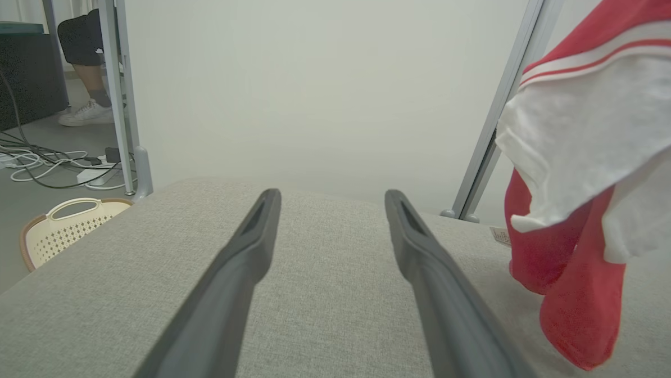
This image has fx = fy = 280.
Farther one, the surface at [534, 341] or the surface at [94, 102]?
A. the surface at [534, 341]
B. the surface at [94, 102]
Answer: B. the surface at [94, 102]
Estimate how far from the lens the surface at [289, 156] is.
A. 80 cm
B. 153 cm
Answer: A. 80 cm
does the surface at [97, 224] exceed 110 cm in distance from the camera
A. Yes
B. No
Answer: B. No
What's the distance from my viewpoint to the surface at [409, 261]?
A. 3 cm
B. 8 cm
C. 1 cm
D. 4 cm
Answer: B. 8 cm
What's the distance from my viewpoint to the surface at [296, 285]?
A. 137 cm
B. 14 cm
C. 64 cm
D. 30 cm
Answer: D. 30 cm
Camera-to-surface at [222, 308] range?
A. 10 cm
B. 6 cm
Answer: B. 6 cm
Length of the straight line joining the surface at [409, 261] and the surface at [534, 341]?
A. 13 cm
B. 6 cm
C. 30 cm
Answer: C. 30 cm
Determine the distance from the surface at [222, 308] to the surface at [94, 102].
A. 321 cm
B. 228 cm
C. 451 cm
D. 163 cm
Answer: B. 228 cm
